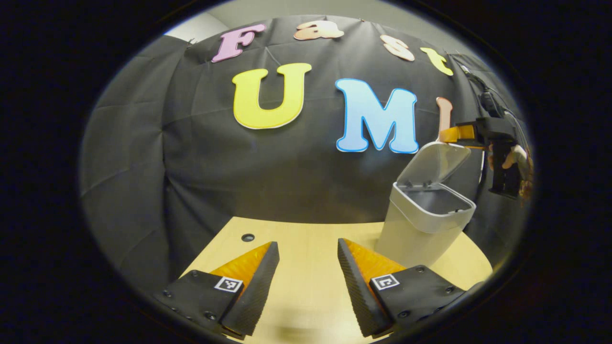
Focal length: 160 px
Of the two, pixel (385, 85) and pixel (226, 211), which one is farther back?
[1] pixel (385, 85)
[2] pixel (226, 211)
[2]
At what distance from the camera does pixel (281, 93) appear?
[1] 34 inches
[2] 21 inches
[2]
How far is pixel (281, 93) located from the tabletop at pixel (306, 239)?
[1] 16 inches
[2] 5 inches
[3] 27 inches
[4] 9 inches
[3]
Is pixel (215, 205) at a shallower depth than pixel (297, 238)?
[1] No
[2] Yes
[1]
